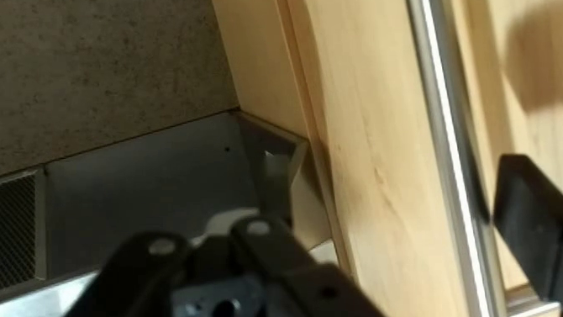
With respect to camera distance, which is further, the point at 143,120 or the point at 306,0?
the point at 143,120

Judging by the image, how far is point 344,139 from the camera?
46.2 centimetres

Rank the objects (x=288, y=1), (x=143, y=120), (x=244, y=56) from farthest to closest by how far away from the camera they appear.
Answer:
1. (x=143, y=120)
2. (x=244, y=56)
3. (x=288, y=1)

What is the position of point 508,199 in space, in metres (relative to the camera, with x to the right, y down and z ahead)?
(0.059, 0.011, 0.161)

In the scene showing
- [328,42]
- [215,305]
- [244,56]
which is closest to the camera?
[215,305]

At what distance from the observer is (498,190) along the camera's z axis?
0.17m

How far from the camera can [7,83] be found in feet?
2.33

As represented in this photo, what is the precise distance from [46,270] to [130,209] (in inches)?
7.90

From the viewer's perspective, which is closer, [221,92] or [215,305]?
[215,305]

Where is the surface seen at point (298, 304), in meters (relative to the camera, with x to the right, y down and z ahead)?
(0.003, 0.022, 0.093)

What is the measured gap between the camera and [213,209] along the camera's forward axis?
0.78m

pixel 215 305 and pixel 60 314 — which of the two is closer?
pixel 215 305

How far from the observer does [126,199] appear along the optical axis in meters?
0.75

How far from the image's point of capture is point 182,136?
0.76m

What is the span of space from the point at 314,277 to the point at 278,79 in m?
0.47

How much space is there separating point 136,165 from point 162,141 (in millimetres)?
42

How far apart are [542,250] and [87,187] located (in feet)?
2.19

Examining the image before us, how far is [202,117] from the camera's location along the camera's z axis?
0.77 metres

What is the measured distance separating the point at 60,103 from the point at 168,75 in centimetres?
13.0

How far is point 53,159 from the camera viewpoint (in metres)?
0.73

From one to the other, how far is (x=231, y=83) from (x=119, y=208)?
20.4 centimetres

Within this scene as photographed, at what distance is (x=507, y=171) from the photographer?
0.526 ft

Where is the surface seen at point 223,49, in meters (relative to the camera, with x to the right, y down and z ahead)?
(-0.072, -0.137, 0.766)
